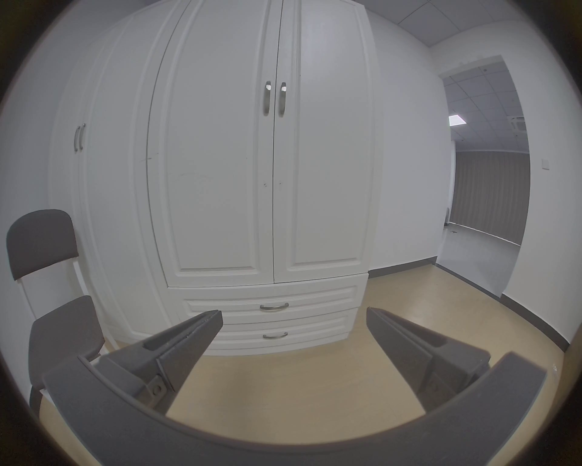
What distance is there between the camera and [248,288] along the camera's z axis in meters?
0.530

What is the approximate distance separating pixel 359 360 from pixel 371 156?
3.023 feet

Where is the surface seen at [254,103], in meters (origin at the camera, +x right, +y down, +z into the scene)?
(-0.107, -0.381, 0.374)

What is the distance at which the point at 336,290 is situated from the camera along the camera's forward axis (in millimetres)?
613

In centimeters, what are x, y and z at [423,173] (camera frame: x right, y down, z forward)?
(127.1, -57.9, 117.7)

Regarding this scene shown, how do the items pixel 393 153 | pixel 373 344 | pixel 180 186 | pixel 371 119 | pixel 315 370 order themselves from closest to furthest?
pixel 180 186 → pixel 371 119 → pixel 315 370 → pixel 373 344 → pixel 393 153

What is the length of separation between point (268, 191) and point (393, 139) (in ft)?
4.089

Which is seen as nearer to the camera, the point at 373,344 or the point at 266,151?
the point at 266,151

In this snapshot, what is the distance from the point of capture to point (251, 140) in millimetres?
407

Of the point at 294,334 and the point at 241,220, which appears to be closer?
the point at 241,220

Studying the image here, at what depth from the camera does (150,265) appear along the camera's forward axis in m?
0.437

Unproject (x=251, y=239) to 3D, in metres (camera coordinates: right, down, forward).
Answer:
(-0.125, 0.018, 0.491)

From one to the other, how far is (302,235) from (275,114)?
38.7 cm

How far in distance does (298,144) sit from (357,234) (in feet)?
1.239

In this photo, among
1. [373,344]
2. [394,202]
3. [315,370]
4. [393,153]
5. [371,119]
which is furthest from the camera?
[394,202]

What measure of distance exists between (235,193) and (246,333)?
1.883 feet

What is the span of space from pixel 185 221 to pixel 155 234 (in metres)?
0.128

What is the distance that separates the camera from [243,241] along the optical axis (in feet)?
1.599

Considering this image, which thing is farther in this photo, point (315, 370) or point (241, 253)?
point (315, 370)

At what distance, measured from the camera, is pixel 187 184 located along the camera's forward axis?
0.402 meters

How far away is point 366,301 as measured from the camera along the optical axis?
1.071 m

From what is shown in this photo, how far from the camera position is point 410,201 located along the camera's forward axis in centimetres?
122.5

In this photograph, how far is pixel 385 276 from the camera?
1.402 m
